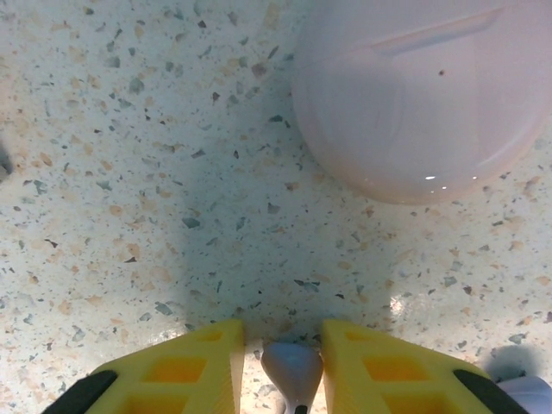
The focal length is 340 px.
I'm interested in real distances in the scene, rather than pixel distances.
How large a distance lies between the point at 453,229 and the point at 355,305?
0.032m

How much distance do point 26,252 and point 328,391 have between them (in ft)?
0.288

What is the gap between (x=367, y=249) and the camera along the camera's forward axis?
0.087 meters

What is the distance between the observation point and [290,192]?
8.4 centimetres

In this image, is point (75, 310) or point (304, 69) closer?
point (304, 69)

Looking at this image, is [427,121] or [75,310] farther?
[75,310]

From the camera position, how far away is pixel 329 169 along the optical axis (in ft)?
0.228

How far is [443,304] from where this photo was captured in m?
0.090

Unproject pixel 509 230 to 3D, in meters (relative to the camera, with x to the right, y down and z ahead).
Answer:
(0.059, 0.005, 0.084)

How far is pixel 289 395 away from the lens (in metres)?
0.087

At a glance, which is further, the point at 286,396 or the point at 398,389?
the point at 286,396

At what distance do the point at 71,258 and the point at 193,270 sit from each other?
33mm

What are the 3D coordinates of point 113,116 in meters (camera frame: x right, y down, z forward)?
(-0.039, -0.023, 0.081)

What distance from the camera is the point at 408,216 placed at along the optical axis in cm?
8.4

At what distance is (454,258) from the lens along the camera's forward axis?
87 mm

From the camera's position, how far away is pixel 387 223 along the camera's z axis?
85mm

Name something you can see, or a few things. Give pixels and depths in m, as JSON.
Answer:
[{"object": "speckled table", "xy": [130, 172], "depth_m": 0.084}, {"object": "pale pink round case", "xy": [415, 95], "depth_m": 0.058}, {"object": "pale lilac earbud", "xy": [293, 368], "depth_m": 0.088}]

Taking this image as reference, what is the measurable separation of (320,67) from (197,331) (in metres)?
0.064
